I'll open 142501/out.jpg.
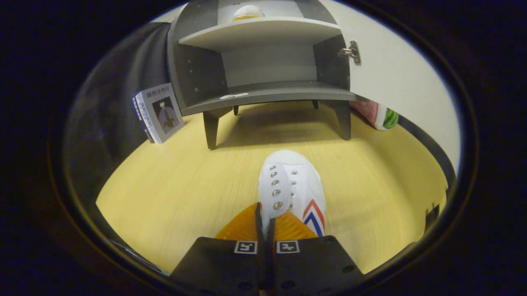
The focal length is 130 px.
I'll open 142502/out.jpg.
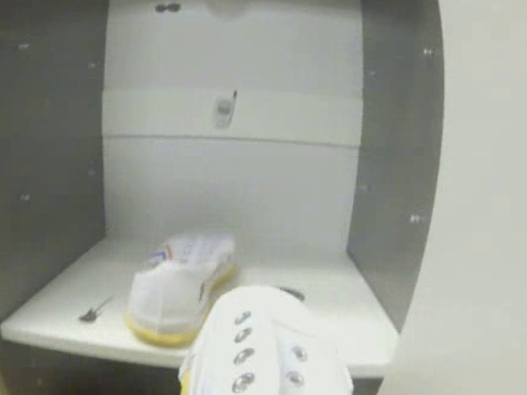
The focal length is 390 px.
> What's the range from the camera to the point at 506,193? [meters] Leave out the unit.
0.176
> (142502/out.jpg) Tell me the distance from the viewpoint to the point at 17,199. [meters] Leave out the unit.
0.311
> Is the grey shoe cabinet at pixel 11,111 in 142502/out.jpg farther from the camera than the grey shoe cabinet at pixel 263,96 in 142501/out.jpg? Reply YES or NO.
YES
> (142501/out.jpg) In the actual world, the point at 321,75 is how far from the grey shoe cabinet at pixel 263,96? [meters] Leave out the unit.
0.298
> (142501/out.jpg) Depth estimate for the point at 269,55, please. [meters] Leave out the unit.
0.358
